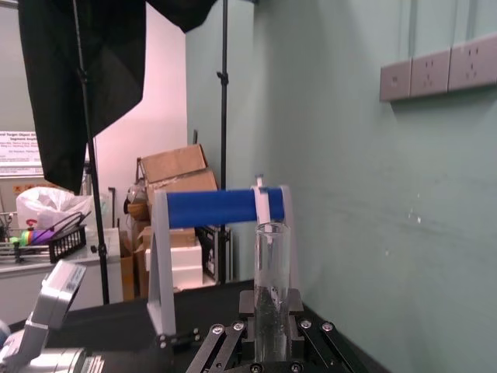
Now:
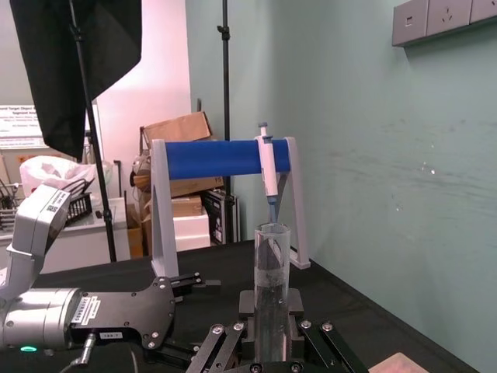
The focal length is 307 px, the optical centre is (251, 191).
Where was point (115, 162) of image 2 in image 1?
[109, 189]
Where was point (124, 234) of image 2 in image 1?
[118, 268]
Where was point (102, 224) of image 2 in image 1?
[96, 258]
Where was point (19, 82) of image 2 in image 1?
[19, 110]
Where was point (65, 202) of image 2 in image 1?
[82, 277]
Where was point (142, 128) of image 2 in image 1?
[139, 159]
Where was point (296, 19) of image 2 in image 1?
[291, 67]
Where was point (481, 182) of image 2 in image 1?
[464, 233]
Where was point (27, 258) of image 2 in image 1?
[43, 330]
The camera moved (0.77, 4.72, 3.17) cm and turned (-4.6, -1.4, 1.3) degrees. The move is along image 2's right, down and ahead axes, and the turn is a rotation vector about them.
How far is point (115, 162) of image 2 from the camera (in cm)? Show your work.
In image 1: (109, 189)
Lens distortion: small
With the camera's turn undone = (109, 189) rotated by (4.6, 1.4, -1.3) degrees = (117, 168)
Shift in y = 168 - 162 = 6 px, too small to triangulate
Depth: about 251.4 cm
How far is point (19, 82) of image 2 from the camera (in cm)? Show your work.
In image 1: (19, 110)
Lens distortion: small
With the camera's turn undone = (19, 110) rotated by (4.6, 1.4, -1.3) degrees = (23, 90)
Shift in y = 90 - 82 = 8 px, too small to triangulate
Depth: about 227.8 cm
